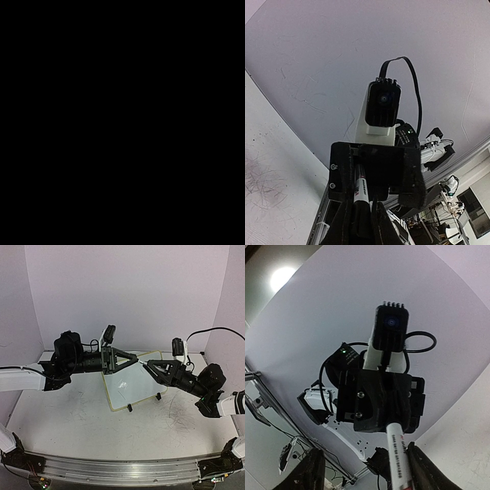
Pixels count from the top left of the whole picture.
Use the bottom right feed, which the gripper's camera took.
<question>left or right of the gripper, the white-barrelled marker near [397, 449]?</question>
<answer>right</answer>
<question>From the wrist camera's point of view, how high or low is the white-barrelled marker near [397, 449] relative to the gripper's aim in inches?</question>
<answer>0.4 in up</answer>
